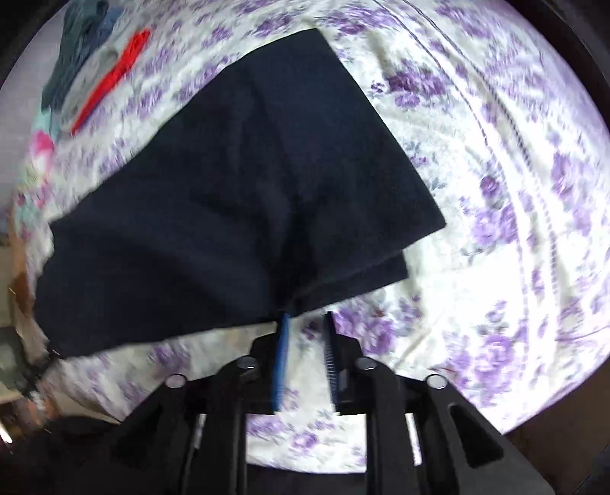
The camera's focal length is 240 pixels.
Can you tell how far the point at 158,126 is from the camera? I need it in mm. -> ~190 mm.
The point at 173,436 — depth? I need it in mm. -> ~44 mm.
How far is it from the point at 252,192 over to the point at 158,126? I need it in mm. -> ~169 mm.
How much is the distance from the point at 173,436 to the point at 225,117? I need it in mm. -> ~198 mm.
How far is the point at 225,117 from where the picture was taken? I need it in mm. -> ~153 mm.
